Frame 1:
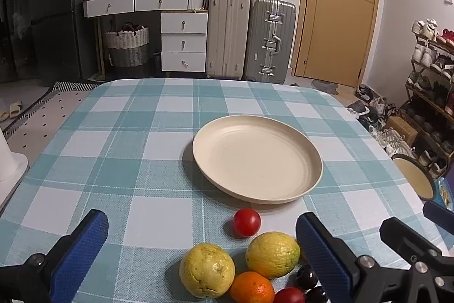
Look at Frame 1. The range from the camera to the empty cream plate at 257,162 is 36.7 cm.
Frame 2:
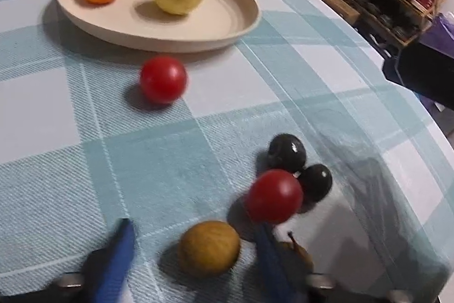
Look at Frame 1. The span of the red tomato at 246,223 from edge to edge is 3.5 cm.
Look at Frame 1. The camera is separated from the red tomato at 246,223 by 24.8 cm.
